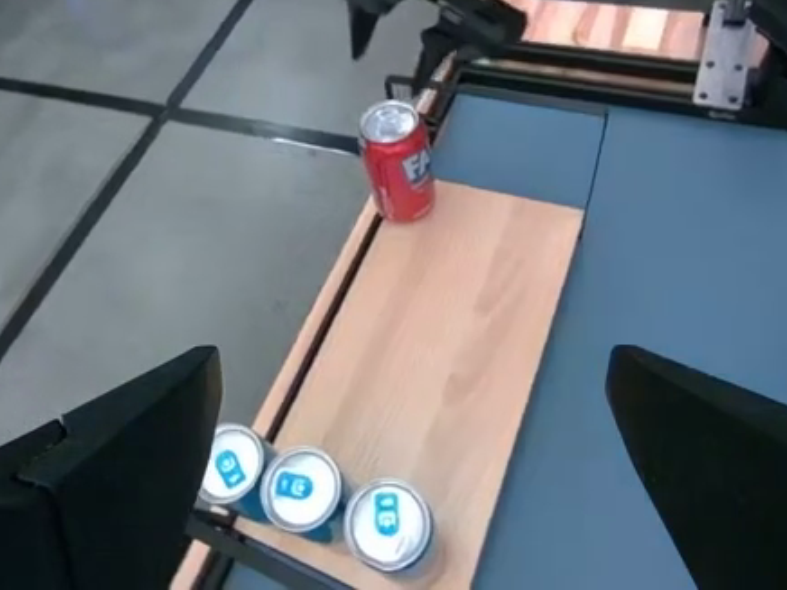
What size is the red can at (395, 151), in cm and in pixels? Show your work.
True size ≈ 12.4 cm
Endpoints: (388, 102), (406, 221)
Apparent size = √((406 - 388)² + (221 - 102)²) = 120 px
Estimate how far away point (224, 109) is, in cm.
210.7
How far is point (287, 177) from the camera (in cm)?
188.9
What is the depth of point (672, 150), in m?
0.662
